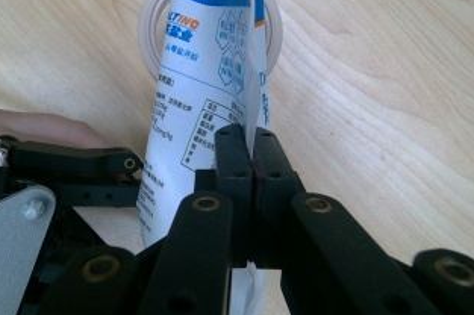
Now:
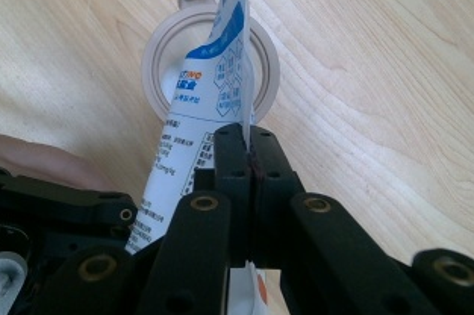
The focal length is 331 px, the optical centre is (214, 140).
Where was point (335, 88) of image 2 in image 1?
[342, 53]
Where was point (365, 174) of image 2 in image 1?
[379, 140]
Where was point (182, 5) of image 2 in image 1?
out of view
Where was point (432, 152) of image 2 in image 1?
[448, 113]
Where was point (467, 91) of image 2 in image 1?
out of view
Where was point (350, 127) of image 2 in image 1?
[360, 93]
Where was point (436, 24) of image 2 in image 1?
out of view
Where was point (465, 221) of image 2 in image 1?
out of view
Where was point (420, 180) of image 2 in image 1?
[437, 143]
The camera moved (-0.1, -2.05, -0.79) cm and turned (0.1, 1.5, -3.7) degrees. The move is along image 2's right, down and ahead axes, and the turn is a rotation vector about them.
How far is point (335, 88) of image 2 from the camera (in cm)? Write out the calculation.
Same point in image 1: (342, 53)
Lens distortion: small
Without the rotation = (342, 53) rotated by (-0.1, -1.5, 3.7) degrees = (337, 63)
Disparity in y = 63 - 88 = -25 px
Pixels from centre = 63 - 140 = -77 px
Depth = (focal length * move down - pixels from centre * move ahead) / disparity = (331 * (-2.05) - (-77) * (-0.79)) / (-25) = (-678.55 - 60.83) / (-25) = -739.38 / (-25) = 29.6 cm
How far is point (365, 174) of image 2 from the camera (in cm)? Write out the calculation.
Same point in image 1: (379, 140)
Lens distortion: small
Without the rotation = (379, 140) rotated by (-0.1, -1.5, 3.7) degrees = (368, 151)
Disparity in y = 151 - 174 = -23 px
Pixels from centre = 151 - 140 = 11 px
Depth = (focal length * move down - pixels from centre * move ahead) / disparity = (331 * (-2.05) - 11 * (-0.79)) / (-23) = (-678.55 - (-8.69)) / (-23) = -669.86 / (-23) = 29.1 cm
